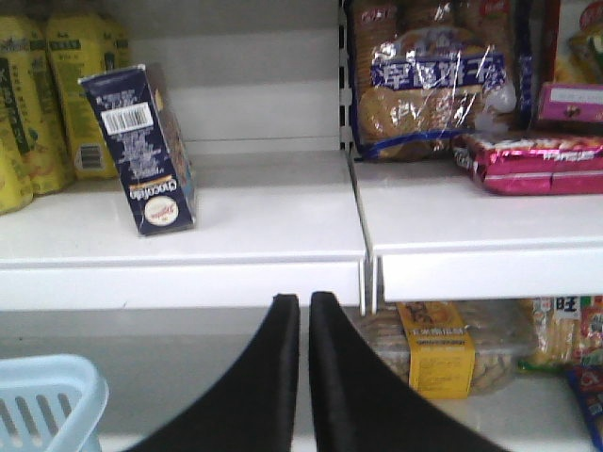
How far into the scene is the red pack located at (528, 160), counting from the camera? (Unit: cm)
35.9 cm.
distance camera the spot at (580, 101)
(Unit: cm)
40.9 cm.
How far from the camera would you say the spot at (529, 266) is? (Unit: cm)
28.4 cm.
